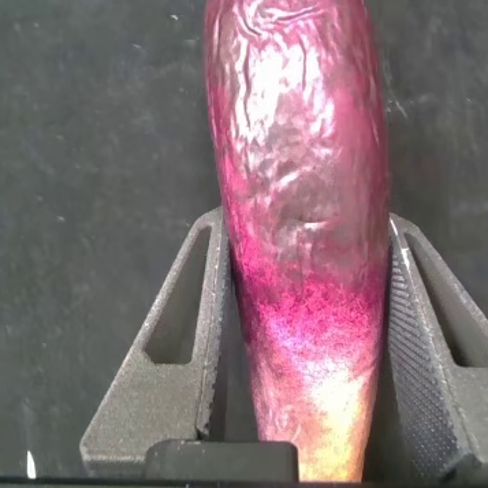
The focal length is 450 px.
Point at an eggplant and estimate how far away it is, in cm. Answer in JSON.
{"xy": [290, 51], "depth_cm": 9.1}
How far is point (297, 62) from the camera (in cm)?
9.2
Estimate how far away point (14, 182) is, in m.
0.15
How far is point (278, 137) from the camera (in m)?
0.09
